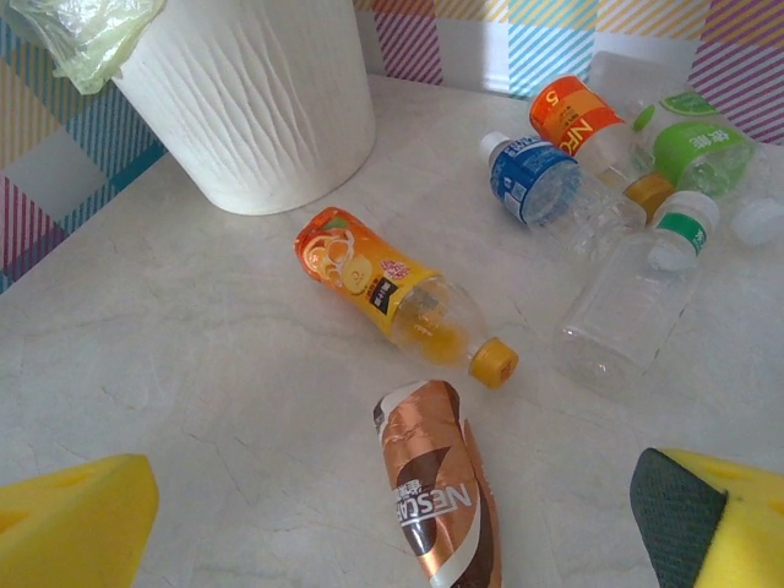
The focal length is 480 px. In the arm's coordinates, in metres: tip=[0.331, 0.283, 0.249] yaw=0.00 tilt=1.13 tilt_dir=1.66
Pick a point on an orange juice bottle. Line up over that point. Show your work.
Orange juice bottle: at (392, 294)
Where the gripper would land: below the picture
Error right in the picture ≈ -0.032 m
Error up in the picture ≈ 0.182 m
Picture right, in the arm's axes = (cos(yaw), sin(yaw)) = (cos(0.00), sin(0.00)) = (1.000, 0.000)
Picture up, in the arm's axes = (-sin(yaw), cos(yaw)) = (0.000, 1.000)
Move = error right × picture right + error up × picture up = -0.032 × (1.000, 0.000) + 0.182 × (0.000, 1.000) = (-0.032, 0.182) m
Goal = tip + move = (0.331, 0.283) + (-0.032, 0.182) = (0.299, 0.465) m
Distance to move = √((-0.032)² + 0.182²) = 0.185 m
Lined up to begin with (within 0.02 m)? 0.185 ≥ 0.02, so no
